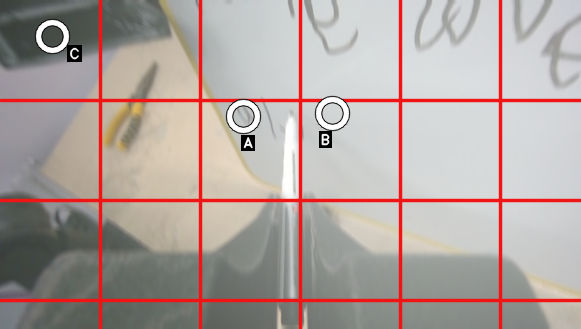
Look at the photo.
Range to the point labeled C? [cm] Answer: 15.9
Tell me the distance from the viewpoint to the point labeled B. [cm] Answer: 19.5
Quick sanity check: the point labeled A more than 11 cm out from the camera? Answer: yes
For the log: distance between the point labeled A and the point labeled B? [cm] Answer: 8.9
